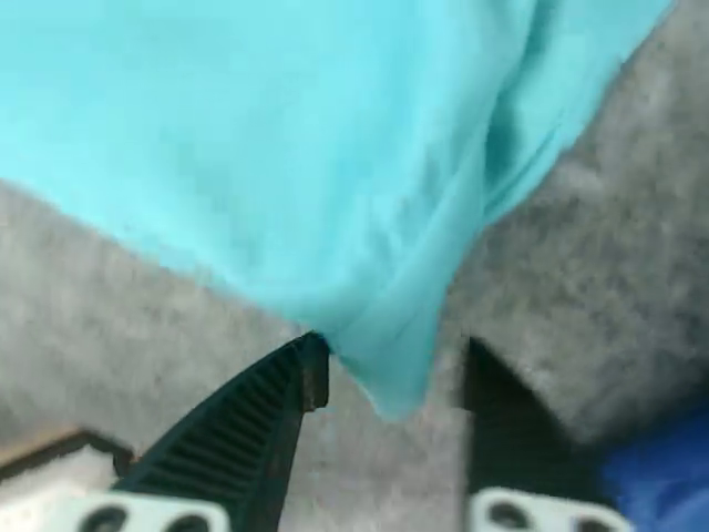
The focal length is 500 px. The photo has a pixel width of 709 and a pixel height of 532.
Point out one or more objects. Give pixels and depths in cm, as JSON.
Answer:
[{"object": "blue shirt", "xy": [665, 488], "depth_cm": 13.1}]

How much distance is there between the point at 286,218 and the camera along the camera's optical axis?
12.2 cm

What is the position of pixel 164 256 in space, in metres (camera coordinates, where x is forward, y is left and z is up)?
(0.134, 0.054, 0.003)

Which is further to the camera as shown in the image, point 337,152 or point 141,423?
point 141,423

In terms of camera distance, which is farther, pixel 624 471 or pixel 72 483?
pixel 72 483

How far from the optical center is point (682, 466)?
0.417 feet

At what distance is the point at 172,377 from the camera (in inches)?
6.15

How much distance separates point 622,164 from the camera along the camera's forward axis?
11.3 cm

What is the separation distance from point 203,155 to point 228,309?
0.044m

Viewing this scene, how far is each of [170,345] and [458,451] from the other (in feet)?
0.319

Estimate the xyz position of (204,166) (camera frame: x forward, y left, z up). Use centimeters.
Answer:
(12.1, 3.9, 2.4)

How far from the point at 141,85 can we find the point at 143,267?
1.90 inches

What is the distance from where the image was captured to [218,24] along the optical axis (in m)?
0.104

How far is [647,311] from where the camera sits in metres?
0.132

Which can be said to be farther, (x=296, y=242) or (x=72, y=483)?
(x=72, y=483)

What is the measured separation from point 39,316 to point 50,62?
0.075 meters

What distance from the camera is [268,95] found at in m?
0.113

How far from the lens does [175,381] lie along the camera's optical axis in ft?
0.514
